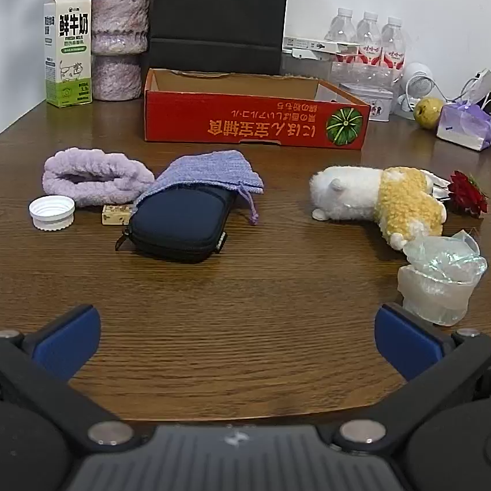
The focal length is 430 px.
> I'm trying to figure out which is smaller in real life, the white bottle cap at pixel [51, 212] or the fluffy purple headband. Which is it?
the white bottle cap
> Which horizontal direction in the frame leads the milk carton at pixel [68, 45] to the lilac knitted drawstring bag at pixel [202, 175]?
right
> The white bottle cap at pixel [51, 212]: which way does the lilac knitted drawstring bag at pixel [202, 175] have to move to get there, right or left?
left
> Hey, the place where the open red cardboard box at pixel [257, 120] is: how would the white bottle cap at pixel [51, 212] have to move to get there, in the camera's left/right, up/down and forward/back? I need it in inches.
right by 7.3 inches / up by 4.8 inches / forward by 9.7 inches
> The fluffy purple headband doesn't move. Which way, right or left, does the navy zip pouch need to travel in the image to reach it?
left
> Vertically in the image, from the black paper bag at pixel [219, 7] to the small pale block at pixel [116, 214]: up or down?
down
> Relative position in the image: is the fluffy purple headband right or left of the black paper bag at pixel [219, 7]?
left
